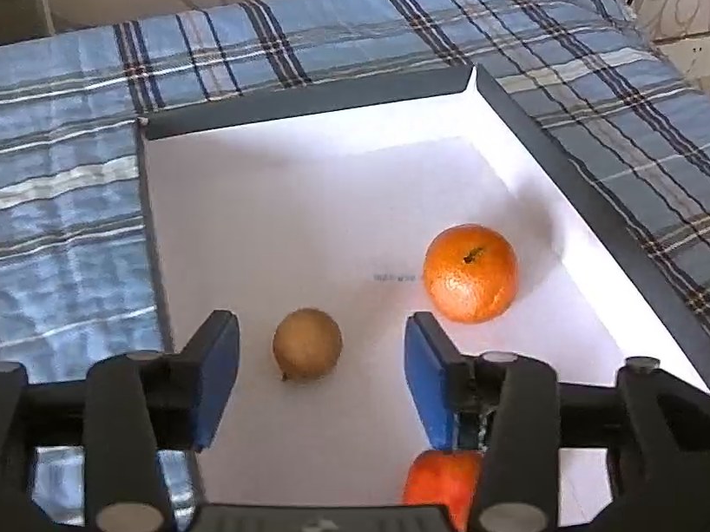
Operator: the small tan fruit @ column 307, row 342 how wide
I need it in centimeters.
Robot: 2.4 centimeters
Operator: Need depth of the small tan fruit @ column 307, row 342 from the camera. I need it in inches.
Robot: 8.4 inches
